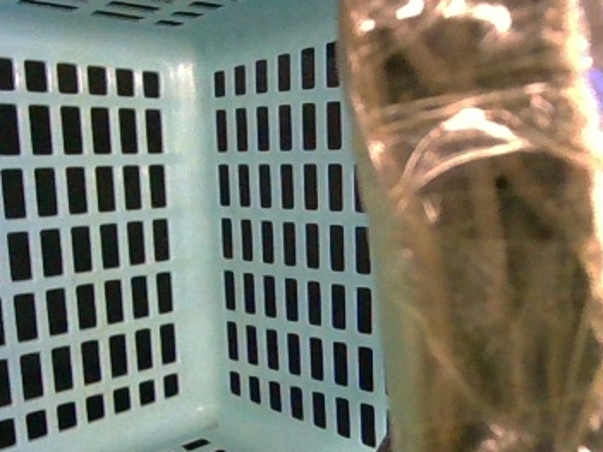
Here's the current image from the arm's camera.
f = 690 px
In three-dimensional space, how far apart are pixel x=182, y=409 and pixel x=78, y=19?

18.9 centimetres.

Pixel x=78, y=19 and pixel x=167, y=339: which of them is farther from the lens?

Pixel x=167, y=339.

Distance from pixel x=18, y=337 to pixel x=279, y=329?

11.0 centimetres.

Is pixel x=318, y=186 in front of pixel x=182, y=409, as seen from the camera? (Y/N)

Y.

